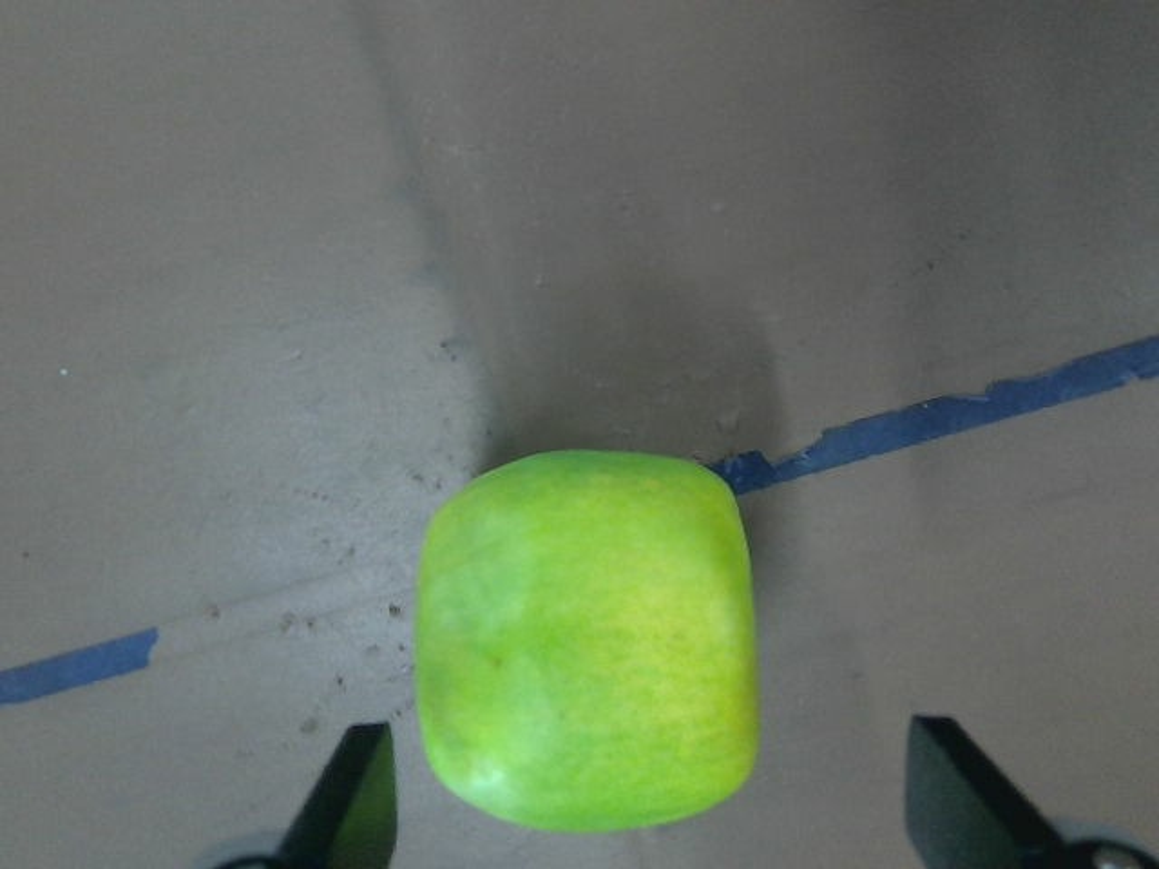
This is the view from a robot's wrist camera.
Question: width of the green apple?
A. 6.3 cm
B. 3.0 cm
C. 13.3 cm
Answer: A. 6.3 cm

Question: I want to know how far the green apple is from the camera.
A. 14.6 cm
B. 25.9 cm
C. 4.6 cm
D. 8.2 cm
Answer: A. 14.6 cm

